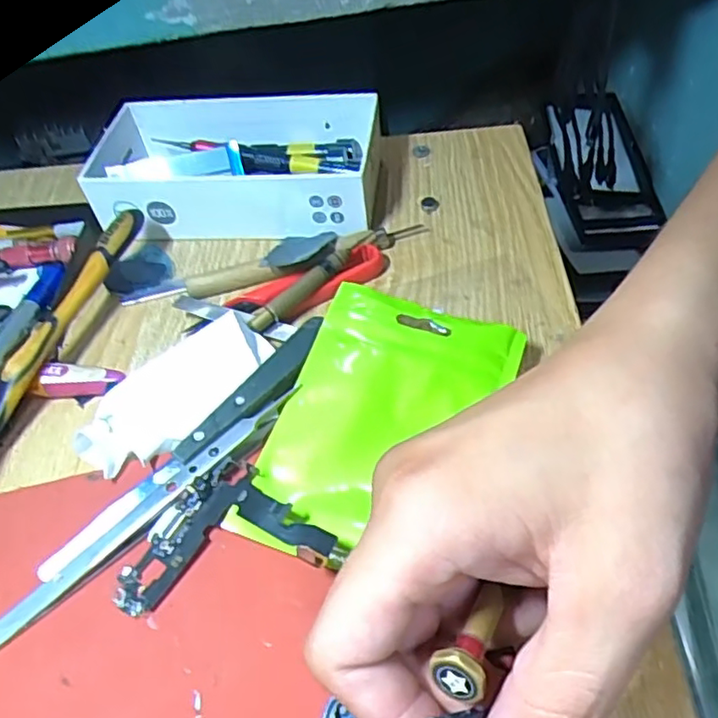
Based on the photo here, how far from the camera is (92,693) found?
0.672 ft

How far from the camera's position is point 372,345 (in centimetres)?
26.8

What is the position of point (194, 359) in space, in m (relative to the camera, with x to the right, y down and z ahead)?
(-0.072, 0.000, 0.278)

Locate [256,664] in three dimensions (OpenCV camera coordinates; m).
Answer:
(-0.033, 0.098, 0.206)

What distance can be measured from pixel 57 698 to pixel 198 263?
0.215m

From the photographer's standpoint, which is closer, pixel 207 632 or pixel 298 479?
pixel 207 632

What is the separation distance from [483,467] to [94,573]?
0.153 metres

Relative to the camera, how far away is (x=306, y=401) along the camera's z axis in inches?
10.24

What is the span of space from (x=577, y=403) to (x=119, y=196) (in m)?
0.279

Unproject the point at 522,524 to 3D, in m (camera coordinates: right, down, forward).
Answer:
(0.039, 0.039, 0.151)

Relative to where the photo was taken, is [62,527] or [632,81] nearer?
[62,527]

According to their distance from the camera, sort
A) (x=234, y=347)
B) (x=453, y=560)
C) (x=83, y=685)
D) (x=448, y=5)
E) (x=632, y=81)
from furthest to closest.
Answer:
(x=632, y=81) → (x=448, y=5) → (x=234, y=347) → (x=83, y=685) → (x=453, y=560)

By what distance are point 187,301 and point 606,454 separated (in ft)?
0.723

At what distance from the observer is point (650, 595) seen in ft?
0.472

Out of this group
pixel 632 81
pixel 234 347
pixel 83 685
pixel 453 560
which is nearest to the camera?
pixel 453 560

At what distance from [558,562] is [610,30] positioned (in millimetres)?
490

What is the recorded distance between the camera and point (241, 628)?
213 mm

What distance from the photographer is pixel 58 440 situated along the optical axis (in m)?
0.289

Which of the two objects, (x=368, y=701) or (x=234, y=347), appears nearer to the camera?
(x=368, y=701)

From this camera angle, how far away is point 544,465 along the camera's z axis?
0.155 m

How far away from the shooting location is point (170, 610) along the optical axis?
0.721 feet

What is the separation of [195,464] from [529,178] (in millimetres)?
245

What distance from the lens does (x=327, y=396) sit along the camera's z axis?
10.29 inches
